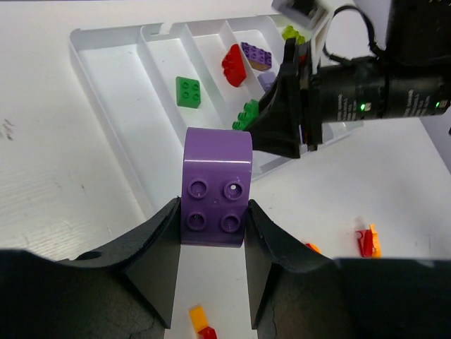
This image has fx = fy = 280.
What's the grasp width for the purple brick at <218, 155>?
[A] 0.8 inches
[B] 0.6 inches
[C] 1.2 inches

C

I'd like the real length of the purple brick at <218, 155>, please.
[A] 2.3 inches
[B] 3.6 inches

A

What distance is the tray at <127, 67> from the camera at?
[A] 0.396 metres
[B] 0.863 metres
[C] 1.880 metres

A

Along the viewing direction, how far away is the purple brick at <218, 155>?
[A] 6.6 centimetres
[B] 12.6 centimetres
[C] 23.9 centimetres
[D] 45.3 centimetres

B

